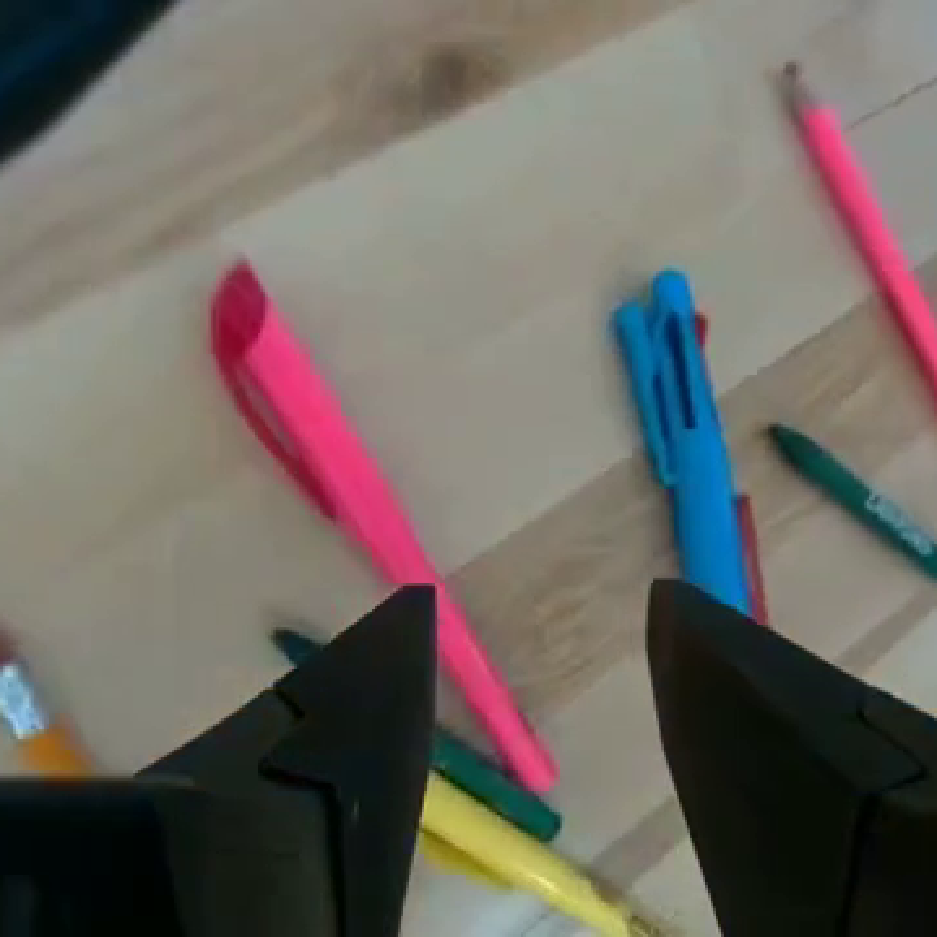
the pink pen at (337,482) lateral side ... left
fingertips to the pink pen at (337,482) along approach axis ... 65mm
